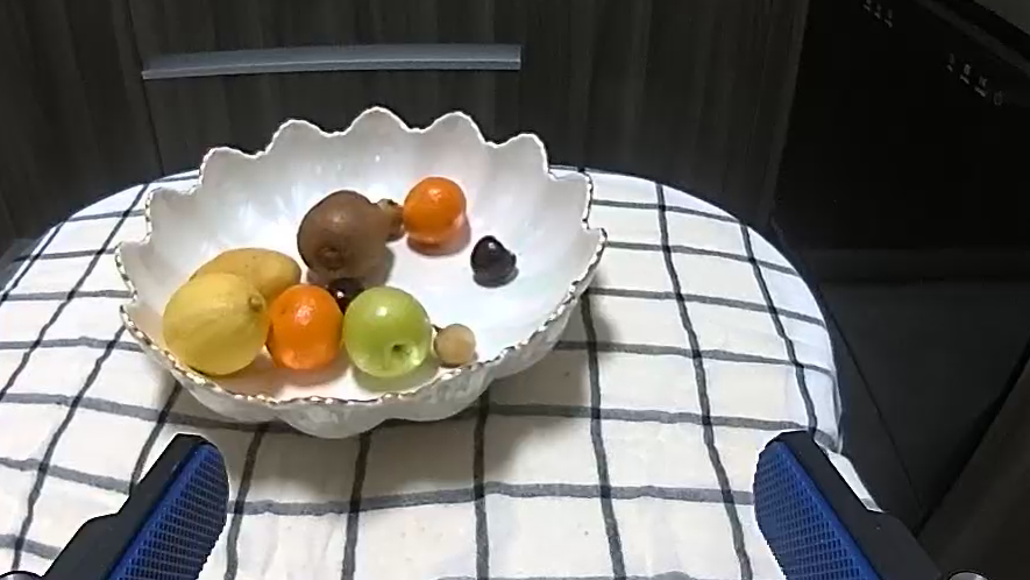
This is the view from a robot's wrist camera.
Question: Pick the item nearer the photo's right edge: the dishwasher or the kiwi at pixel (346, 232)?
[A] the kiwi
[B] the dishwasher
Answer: [B]

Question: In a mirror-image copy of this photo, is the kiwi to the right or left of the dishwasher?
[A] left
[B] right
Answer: [B]

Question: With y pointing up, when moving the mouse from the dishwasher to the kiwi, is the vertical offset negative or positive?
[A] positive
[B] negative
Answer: [B]

